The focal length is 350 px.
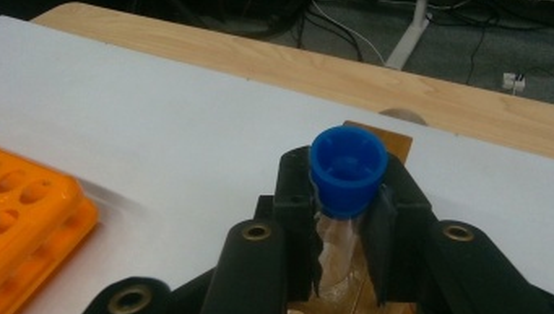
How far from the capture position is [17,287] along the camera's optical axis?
0.21 meters

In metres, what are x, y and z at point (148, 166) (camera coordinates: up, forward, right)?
(-0.008, 0.290, -0.102)

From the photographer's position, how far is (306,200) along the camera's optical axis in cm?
7.8

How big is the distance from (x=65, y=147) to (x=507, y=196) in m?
0.35

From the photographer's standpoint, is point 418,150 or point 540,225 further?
point 418,150

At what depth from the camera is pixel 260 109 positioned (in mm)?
323

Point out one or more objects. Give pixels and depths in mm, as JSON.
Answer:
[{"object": "blue cap", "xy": [348, 166], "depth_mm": 91}]

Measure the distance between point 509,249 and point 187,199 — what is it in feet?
0.72

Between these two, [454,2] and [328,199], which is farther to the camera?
[454,2]

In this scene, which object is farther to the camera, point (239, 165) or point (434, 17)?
point (434, 17)

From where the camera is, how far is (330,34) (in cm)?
161.7

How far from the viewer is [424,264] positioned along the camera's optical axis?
0.07 m

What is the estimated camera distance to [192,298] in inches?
2.60

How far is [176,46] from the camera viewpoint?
45.4cm

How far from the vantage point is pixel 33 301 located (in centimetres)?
22.4

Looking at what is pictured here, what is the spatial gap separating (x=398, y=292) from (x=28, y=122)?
0.38 metres

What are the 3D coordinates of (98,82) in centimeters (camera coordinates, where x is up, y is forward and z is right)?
(7.8, 37.9, -18.5)

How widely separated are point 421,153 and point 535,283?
0.11m
